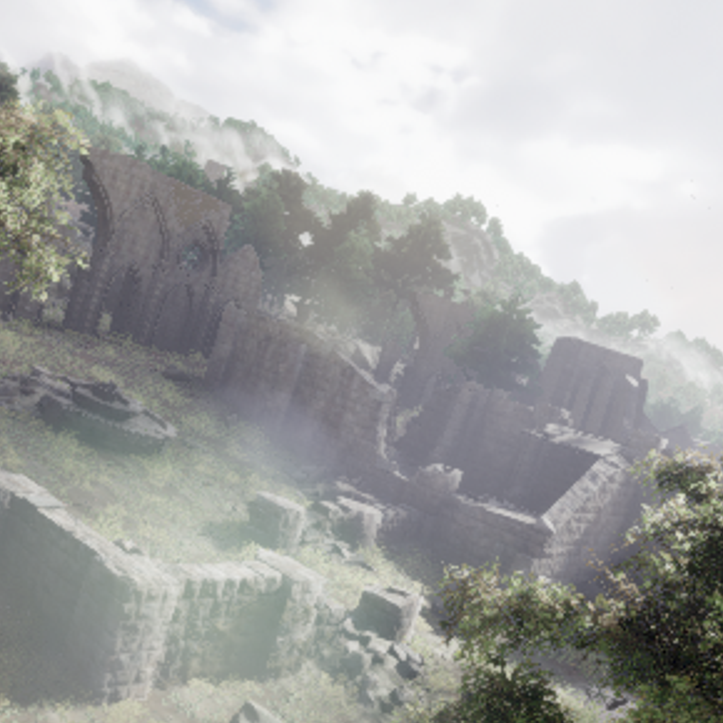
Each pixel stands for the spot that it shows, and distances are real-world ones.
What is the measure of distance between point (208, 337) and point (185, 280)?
4.13 m

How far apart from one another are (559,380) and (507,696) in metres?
55.0

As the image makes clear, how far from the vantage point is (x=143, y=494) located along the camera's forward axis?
81.2 ft

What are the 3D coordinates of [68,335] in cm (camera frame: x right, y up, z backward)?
(-1512, 123, -3999)

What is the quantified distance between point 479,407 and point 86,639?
103 feet

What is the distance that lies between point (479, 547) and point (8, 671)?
21870mm

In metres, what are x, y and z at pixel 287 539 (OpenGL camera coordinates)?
(-2.48, -5.92, -25.94)

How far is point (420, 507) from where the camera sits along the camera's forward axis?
34.0 m

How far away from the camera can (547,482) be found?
135 ft

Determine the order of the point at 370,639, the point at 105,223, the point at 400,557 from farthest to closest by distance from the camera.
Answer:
the point at 105,223, the point at 400,557, the point at 370,639

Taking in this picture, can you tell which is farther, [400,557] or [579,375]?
[579,375]

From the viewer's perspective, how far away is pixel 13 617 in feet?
50.6

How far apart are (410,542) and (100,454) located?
43.5ft

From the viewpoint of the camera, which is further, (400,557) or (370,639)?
(400,557)

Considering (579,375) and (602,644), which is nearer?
(602,644)

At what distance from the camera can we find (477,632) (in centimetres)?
963

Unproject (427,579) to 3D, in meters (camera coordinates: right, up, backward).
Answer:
(2.39, -8.29, -30.08)

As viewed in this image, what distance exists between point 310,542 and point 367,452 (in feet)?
31.7

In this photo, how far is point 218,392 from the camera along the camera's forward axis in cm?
4197

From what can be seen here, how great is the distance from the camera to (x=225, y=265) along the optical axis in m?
49.3

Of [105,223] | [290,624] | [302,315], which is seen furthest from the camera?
[302,315]

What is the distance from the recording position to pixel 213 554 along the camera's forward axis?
23.3 m

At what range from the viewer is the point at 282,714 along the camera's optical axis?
17.3m
